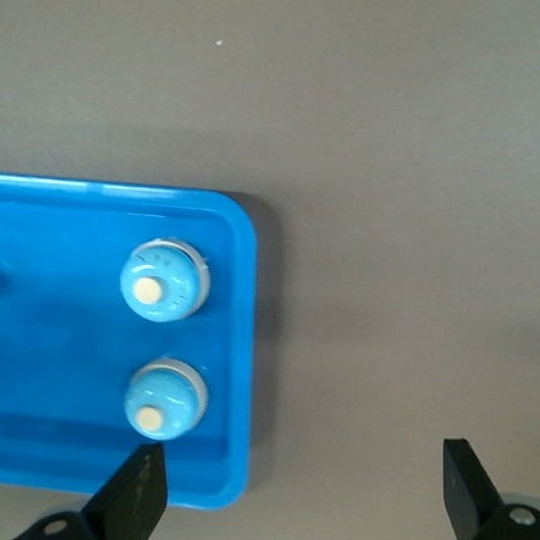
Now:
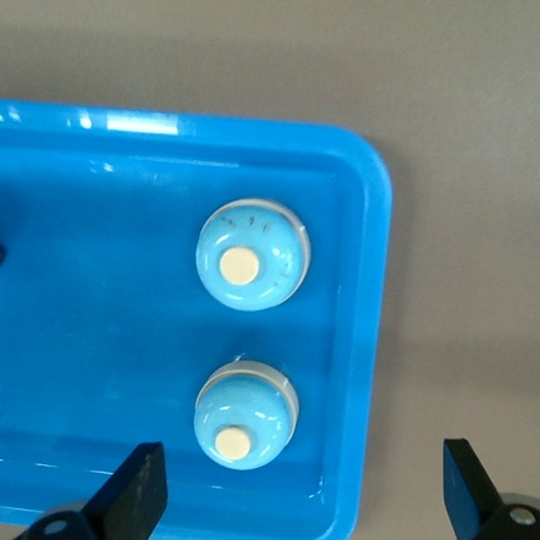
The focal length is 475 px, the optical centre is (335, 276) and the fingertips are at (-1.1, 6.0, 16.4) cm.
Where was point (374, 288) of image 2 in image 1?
[247, 306]
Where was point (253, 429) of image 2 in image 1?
[164, 409]
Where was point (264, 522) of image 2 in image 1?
[181, 481]
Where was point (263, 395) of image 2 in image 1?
[174, 384]
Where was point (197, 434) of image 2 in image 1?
[126, 411]
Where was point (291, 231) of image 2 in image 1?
[189, 264]
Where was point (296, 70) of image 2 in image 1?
[192, 146]
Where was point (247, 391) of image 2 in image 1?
[162, 381]
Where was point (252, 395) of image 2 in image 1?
[166, 384]
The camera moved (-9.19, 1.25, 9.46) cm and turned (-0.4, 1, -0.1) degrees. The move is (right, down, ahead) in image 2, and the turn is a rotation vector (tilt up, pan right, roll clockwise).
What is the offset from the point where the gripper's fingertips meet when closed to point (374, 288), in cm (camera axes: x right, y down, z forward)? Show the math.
Same point in image 1: (247, 306)
Lens distortion: small
With the camera's turn undone = (247, 306) rotated by (0.4, -1, 0.1) degrees = (238, 303)
Disparity in x = 238 - 374 = -136 px
Pixels from centre = 238 - 335 = -97 px
Depth = (focal length * move right - pixels from centre * move ahead) / disparity = (475 * (-9.19) - (-97) * 9.46) / (-136) = (-4365.25 - (-917.62)) / (-136) = -3447.63 / (-136) = 25.4 cm
Right of the camera = (x - centre x) * depth / focal length = (374 - 335) * 25.4 / 475 = 2.1 cm
Down from the camera = (y - centre y) * depth / focal length = (288 - 276) * 25.4 / 475 = 0.6 cm
Offset = (right, down, depth) - fingertips = (2.1, 0.6, 25.4) - (-1.1, 6.0, 16.4) = (3.2, -5.4, 9.0) cm
Between the fingers? no
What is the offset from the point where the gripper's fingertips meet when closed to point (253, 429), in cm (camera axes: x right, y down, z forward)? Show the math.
Same point in image 1: (164, 409)
Lens distortion: small
With the camera's turn undone = (164, 409) rotated by (0.4, -1, 0.1) degrees = (155, 406)
Disparity in x = 155 - 253 = -98 px
Pixels from centre = 155 - 335 = -180 px
Depth = (focal length * move right - pixels from centre * move ahead) / disparity = (475 * (-9.19) - (-180) * 9.46) / (-98) = (-4365.25 - (-1702.8)) / (-98) = -2662.45 / (-98) = 27.2 cm
Right of the camera = (x - centre x) * depth / focal length = (253 - 335) * 27.2 / 475 = -4.7 cm
Down from the camera = (y - centre y) * depth / focal length = (429 - 276) * 27.2 / 475 = 8.8 cm
Offset = (right, down, depth) - fingertips = (-4.7, 8.8, 27.2) - (-1.1, 6.0, 16.4) = (-3.6, 2.8, 10.8) cm
Between the fingers? no
